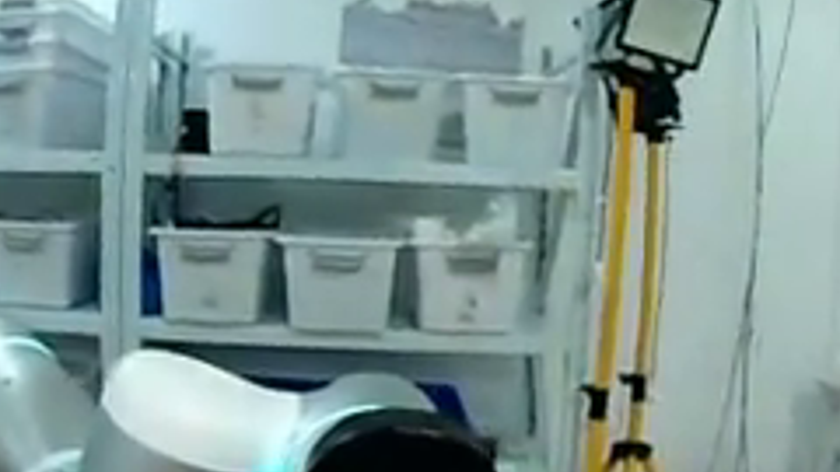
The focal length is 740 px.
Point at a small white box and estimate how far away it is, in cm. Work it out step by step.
Position in the image: (334, 274)
Edges: (288, 283), (390, 283)
Span in pixels = 390 − 288 = 102 px
True span ≈ 24.0 cm
Distance = focal length × true span / span in pixels = 740 × 24.0 / 102 = 174.1 cm
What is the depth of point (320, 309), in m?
1.763
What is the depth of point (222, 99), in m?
1.760
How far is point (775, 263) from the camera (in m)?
2.469
